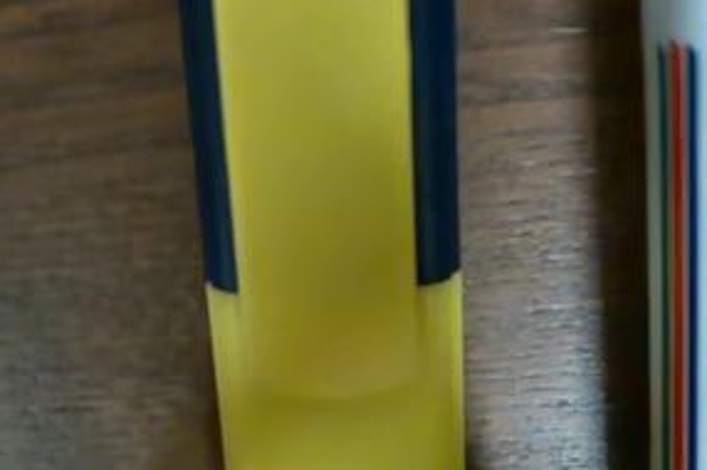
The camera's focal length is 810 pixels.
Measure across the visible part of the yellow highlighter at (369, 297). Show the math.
Real span ≈ 2.3 cm
Edge pixels: (207, 302), (457, 295)
Apparent span = √((457 - 207)² + (302 - 295)²) = 250 px
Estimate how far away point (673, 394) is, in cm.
7.8
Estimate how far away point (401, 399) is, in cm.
7.6
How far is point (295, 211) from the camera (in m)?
0.070
